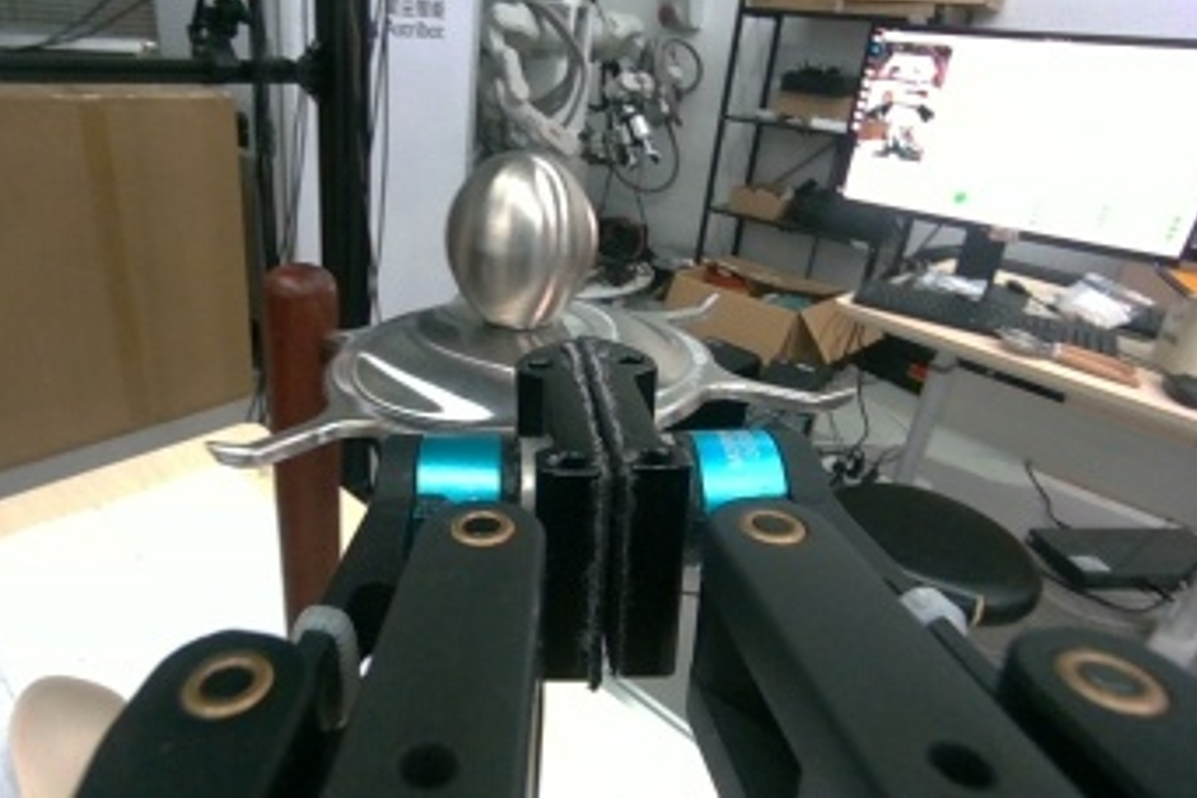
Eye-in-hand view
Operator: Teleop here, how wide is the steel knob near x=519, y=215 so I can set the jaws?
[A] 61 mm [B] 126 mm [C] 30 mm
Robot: C
